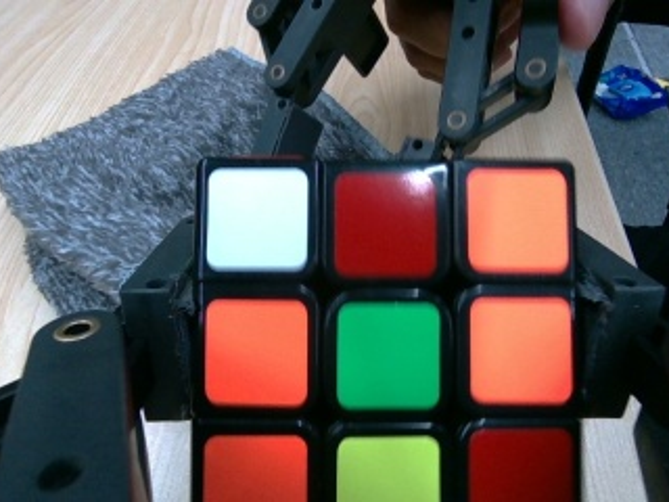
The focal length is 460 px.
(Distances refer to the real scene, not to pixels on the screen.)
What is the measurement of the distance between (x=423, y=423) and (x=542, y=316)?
24 millimetres

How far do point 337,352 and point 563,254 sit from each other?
1.53 inches

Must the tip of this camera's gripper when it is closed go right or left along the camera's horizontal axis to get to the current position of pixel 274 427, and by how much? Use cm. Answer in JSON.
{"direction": "left", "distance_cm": 1.9}

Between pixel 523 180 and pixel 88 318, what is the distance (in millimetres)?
73

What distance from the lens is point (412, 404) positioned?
0.069m

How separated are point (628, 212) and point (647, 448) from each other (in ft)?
3.718

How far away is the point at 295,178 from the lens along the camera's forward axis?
71 mm

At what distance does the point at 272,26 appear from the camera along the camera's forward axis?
0.150 m

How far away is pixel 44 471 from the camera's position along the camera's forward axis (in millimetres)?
46

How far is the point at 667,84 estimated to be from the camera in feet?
4.081

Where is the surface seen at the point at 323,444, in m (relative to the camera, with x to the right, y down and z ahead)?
(-0.002, 0.030, 0.070)

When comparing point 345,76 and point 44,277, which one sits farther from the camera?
point 345,76

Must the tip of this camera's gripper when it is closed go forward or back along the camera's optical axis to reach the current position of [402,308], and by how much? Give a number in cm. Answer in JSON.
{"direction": "back", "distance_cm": 4.2}

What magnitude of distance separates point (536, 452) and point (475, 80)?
0.090 meters

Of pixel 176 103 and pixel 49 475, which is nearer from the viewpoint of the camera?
pixel 49 475

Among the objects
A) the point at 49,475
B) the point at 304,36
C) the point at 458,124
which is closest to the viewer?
the point at 49,475

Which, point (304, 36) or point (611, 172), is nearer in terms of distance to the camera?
point (304, 36)

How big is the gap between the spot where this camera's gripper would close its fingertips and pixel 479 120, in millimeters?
47

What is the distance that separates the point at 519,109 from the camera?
0.122 metres

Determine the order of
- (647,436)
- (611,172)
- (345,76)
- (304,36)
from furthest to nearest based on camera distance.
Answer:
(611,172)
(345,76)
(304,36)
(647,436)

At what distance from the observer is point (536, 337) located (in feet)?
0.225

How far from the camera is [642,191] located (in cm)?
104.9

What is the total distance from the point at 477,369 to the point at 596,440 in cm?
11.2

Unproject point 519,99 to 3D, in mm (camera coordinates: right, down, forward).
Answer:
(50, -41, 121)

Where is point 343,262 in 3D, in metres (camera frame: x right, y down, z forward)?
(0.001, 0.002, 0.071)

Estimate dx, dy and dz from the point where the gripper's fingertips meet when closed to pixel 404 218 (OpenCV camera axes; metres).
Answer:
(0.000, -0.007, -0.041)

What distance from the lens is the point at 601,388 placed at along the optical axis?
2.81 inches
